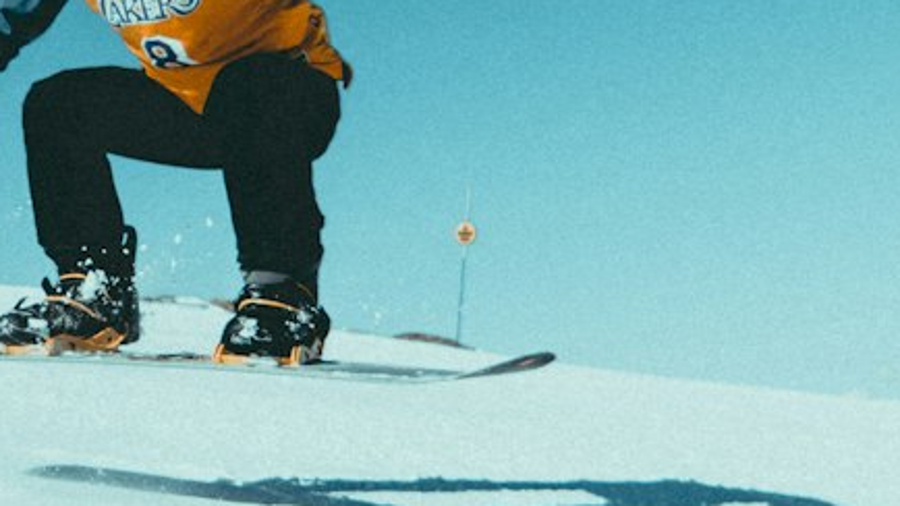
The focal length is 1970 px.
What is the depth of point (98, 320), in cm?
469.1
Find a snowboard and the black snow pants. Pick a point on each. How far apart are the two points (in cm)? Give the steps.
Snowboard: at (189, 359), depth ≈ 440.9 cm
Black snow pants: at (164, 131), depth ≈ 454.3 cm
Difference across the image ≈ 50.9 cm
Depth difference = 454.3 - 440.9 = 13.4 cm
Total distance = sqrt(difference across the image^2 + depth difference^2) = sqrt(50.9^2 + 13.4^2) = 52.6 cm
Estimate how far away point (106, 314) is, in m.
4.707
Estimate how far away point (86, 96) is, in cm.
458.4
